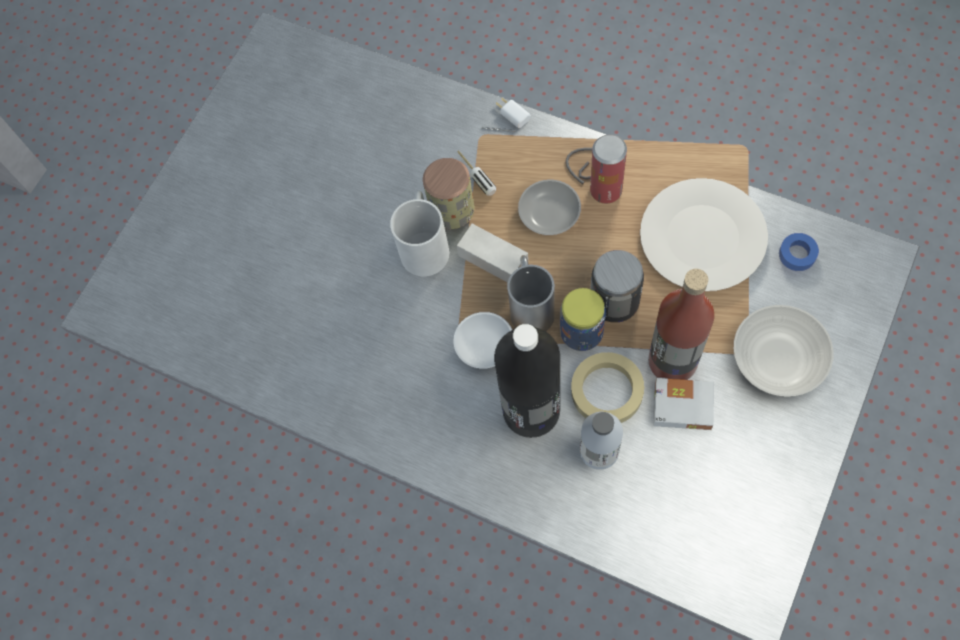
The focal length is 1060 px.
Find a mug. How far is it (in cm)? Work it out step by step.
Position in the image: (417, 230)
Opposite edges: (409, 201), (432, 274)
Size in pixels = sqrt((432 - 409)**2 + (274 - 201)**2) = 77 px
Actual size ~ 12.2 cm
Distance from the camera = focal length * actual size / size in pixels = 1060 * 12.2 / 77 = 167.9 cm
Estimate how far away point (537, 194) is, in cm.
174.6
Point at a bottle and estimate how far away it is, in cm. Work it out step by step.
Position in the image: (600, 440)
Opposite edges: (581, 439), (620, 442)
Size in pixels = sqrt((620 - 581)**2 + (442 - 439)**2) = 39 px
Actual size ~ 5.4 cm
Distance from the camera = focal length * actual size / size in pixels = 1060 * 5.4 / 39 = 146.8 cm
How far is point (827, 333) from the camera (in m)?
1.59
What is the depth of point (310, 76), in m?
1.88
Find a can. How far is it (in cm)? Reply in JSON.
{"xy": [608, 168], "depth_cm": 163.1}
